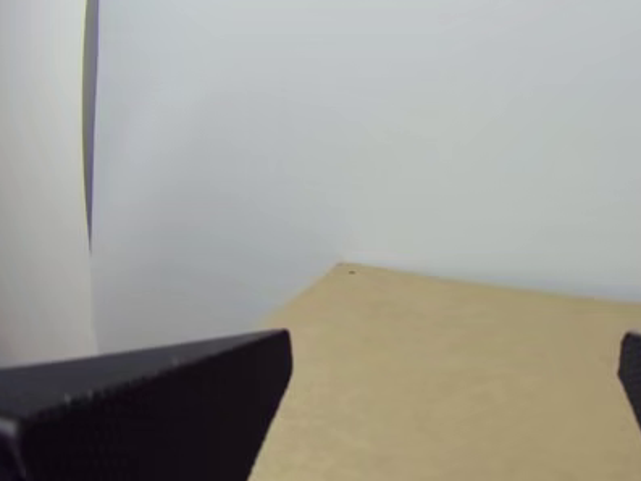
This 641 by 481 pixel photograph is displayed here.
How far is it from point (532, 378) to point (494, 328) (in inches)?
3.32

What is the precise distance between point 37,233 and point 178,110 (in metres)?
0.374

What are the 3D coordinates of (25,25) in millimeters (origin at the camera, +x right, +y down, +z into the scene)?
(-495, -322, 759)

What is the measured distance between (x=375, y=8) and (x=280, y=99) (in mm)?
144

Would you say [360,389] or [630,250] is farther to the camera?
[630,250]

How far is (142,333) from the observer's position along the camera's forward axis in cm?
78.0

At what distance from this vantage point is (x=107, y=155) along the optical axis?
73.0 cm

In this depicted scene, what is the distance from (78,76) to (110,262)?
26.5 cm

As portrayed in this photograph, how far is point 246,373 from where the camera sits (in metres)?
0.096

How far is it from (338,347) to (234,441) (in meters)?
0.346

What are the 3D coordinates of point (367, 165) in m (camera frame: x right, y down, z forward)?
(0.048, -0.079, 0.582)

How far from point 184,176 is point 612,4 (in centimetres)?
52.2

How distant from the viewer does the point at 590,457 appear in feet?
0.928

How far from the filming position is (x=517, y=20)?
1.591 feet

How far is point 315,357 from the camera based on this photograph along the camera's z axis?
41.8cm

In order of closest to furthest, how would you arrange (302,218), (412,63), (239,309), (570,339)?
1. (570,339)
2. (412,63)
3. (302,218)
4. (239,309)

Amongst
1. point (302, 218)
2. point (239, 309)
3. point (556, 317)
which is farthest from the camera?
point (239, 309)

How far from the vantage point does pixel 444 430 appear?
0.325 meters

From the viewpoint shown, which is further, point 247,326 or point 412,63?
point 247,326

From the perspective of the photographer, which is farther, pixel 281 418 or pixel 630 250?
pixel 630 250

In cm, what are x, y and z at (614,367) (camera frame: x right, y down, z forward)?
(22.1, 10.3, 38.0)

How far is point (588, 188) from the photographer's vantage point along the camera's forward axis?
0.499 meters

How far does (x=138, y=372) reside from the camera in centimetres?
7.0
